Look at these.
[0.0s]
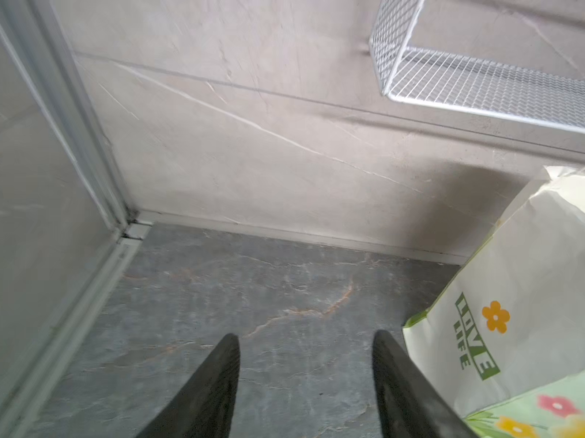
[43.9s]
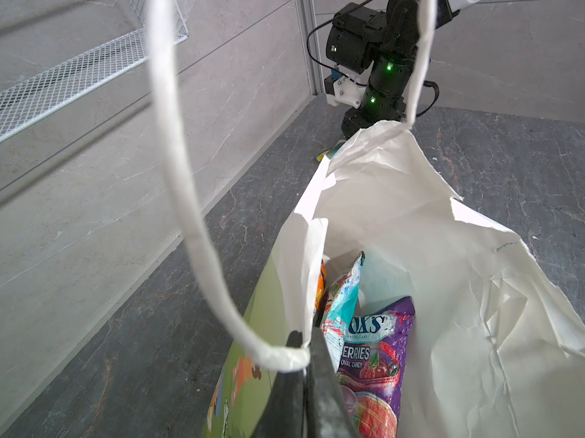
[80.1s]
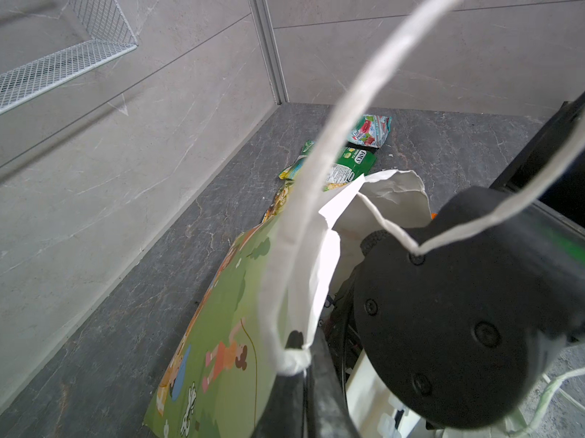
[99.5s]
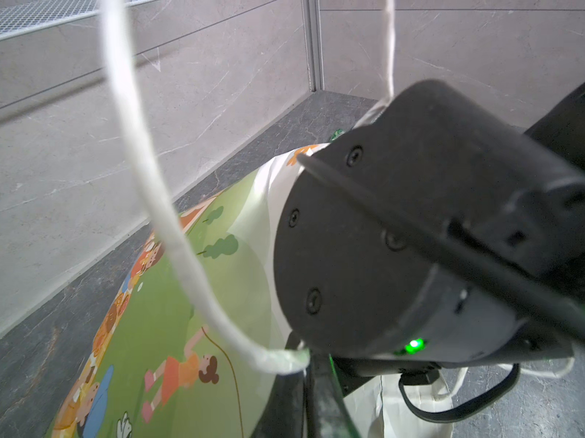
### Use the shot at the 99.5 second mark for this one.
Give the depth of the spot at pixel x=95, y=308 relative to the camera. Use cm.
It's 38.2 cm away.

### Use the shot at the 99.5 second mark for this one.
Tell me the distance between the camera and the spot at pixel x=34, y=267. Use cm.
It's about 40.5 cm away.

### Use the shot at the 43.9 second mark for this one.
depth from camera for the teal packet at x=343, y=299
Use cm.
Roughly 22.6 cm.

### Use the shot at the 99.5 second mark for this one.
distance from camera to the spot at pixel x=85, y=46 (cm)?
Approximately 35.4 cm.

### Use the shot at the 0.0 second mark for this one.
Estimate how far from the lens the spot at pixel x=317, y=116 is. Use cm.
31.8 cm.

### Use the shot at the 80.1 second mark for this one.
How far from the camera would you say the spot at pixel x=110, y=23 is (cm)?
It's roughly 33.4 cm from the lens.

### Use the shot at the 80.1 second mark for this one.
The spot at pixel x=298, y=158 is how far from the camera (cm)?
Maybe 55.1 cm.

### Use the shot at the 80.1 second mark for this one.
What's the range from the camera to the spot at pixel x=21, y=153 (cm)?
Around 35.8 cm.

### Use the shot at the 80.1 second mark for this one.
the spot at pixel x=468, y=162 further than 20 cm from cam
Yes

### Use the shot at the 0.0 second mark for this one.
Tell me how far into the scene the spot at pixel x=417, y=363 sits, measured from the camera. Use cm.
Somewhere near 33.0 cm.

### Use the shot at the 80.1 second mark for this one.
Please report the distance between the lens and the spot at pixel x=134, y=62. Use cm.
Roughly 44.2 cm from the viewpoint.

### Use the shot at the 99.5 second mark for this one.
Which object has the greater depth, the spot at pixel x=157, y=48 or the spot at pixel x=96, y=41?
Probably the spot at pixel x=157, y=48.

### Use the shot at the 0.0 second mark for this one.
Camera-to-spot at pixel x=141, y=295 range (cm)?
35.6 cm, roughly.

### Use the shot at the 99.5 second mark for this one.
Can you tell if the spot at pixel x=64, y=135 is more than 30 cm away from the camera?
Yes

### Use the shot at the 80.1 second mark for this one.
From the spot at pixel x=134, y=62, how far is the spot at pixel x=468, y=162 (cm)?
About 64.7 cm, straight-line.

